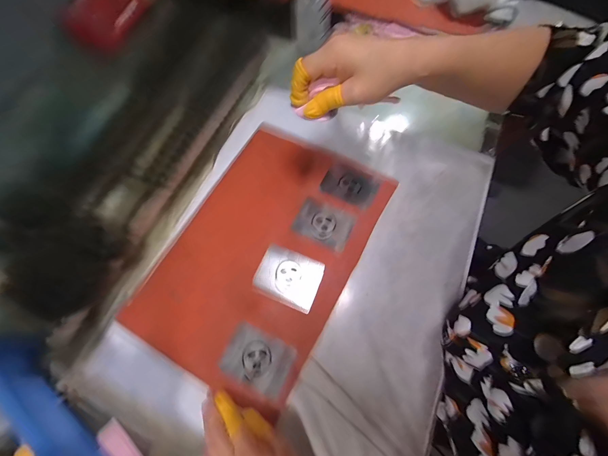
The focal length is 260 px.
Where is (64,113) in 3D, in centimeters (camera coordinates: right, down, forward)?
(-45.1, -21.5, 48.4)

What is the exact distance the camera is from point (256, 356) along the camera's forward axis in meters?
0.336

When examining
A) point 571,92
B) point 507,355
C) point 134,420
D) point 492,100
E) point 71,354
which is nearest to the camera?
point 507,355

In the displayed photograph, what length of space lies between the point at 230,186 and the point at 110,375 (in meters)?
0.312

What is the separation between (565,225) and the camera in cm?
19.6

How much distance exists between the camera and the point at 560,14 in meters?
0.938

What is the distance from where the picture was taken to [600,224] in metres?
0.170

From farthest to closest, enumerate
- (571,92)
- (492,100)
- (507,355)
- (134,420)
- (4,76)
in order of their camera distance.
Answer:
(4,76)
(134,420)
(492,100)
(571,92)
(507,355)

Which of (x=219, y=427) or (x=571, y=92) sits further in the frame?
(x=219, y=427)

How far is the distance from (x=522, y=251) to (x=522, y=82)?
0.566ft

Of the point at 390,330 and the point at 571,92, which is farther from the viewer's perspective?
the point at 390,330

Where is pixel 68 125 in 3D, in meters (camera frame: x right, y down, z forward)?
(-0.446, -0.195, 0.488)

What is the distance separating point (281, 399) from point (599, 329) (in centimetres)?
30.5

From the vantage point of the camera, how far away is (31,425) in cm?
25.4

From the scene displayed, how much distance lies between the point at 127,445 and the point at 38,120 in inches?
21.51

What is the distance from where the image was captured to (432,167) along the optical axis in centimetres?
43.7

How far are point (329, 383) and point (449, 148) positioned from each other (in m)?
0.415

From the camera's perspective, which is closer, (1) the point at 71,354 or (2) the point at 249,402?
(2) the point at 249,402

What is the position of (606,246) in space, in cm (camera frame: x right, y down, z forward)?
(19.0, 1.2, 16.1)

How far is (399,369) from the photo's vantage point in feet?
1.068

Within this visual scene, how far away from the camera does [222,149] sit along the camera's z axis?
18.35 inches

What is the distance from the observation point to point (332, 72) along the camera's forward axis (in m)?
0.232

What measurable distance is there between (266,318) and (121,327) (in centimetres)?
20.7
